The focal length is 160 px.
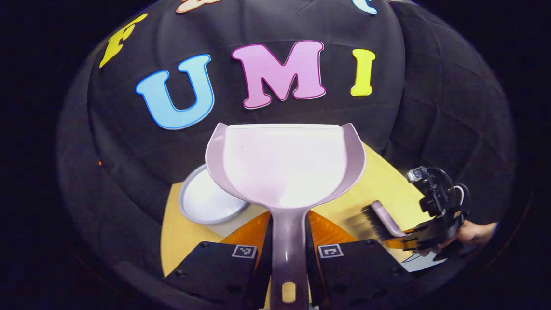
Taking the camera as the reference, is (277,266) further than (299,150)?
No

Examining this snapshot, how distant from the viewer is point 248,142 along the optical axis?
16.7 centimetres

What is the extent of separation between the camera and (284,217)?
0.10 meters

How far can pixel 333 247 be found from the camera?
66 mm

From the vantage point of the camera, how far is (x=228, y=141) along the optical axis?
0.552ft

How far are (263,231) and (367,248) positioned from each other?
0.07 metres

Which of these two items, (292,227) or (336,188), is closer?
(292,227)

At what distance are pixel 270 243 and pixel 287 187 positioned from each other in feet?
0.23

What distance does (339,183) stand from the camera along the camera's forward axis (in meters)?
0.14

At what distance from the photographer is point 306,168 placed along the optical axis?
156mm

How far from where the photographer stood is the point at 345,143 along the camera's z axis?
0.16m

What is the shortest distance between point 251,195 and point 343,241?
3.79 inches

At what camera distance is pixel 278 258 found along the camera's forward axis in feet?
0.25

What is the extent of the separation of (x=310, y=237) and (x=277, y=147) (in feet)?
0.35

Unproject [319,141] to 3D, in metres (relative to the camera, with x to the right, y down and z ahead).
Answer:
(0.049, -0.017, 0.166)

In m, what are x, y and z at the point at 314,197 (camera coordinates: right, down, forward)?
(0.036, 0.046, 0.138)
